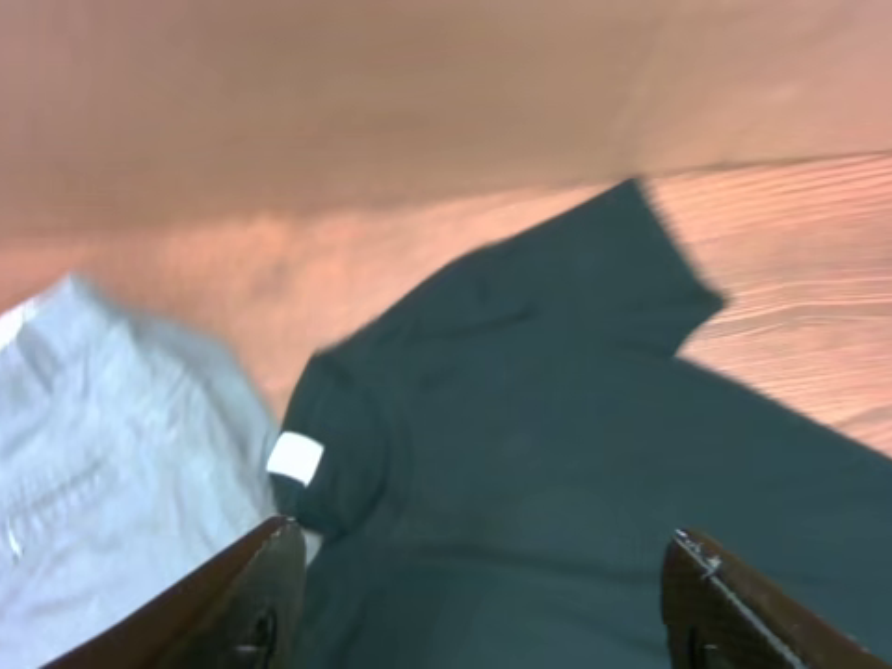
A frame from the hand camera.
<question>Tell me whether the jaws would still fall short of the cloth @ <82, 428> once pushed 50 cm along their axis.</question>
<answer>no</answer>
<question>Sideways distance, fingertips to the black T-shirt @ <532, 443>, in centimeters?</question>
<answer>3.6 cm to the right</answer>
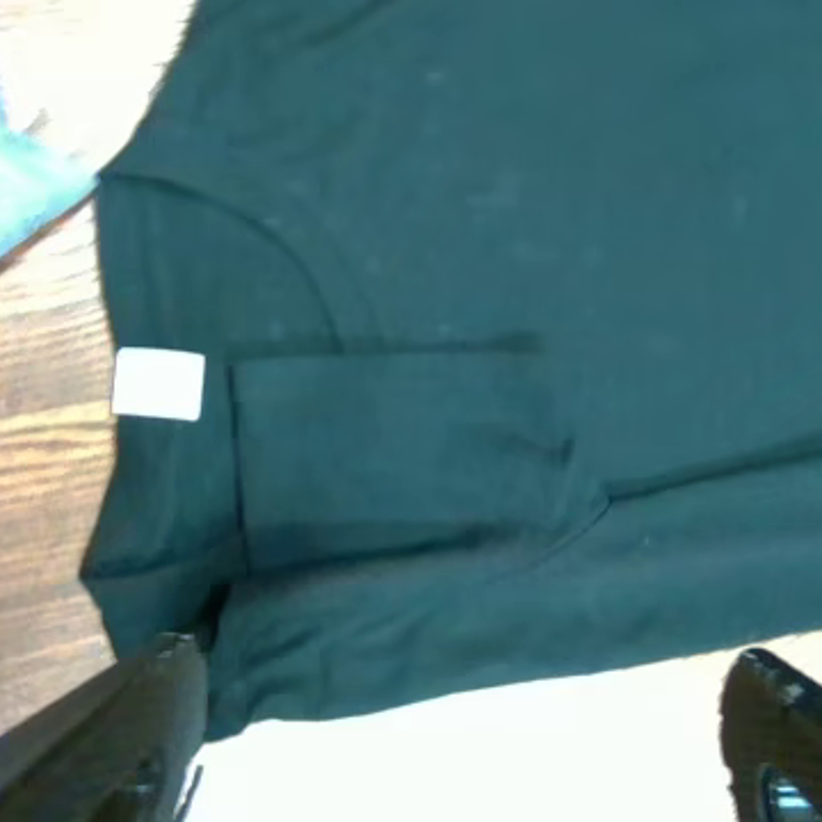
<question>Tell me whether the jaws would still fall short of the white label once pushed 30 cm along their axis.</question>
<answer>no</answer>
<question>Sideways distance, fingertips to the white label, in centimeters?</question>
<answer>13.2 cm to the left</answer>
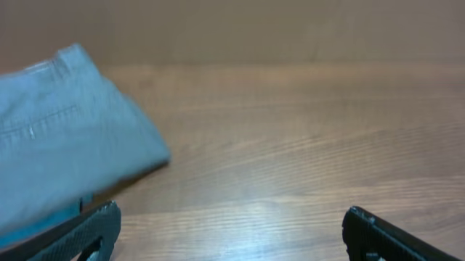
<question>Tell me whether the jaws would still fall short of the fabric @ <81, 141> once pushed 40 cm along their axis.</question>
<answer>no</answer>
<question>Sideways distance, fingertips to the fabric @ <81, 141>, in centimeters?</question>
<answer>21.7 cm to the left</answer>
